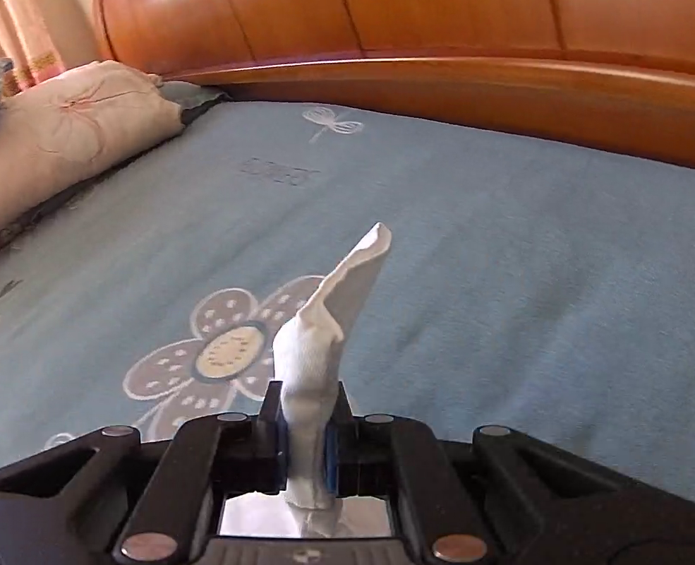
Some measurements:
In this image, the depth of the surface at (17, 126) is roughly 28.1 inches.
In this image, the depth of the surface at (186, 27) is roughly 33.9 inches.
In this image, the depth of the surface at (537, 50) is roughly 14.7 inches.
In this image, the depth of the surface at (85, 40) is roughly 76.0 inches.
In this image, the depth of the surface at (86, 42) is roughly 76.1 inches.
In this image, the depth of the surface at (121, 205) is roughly 24.9 inches.
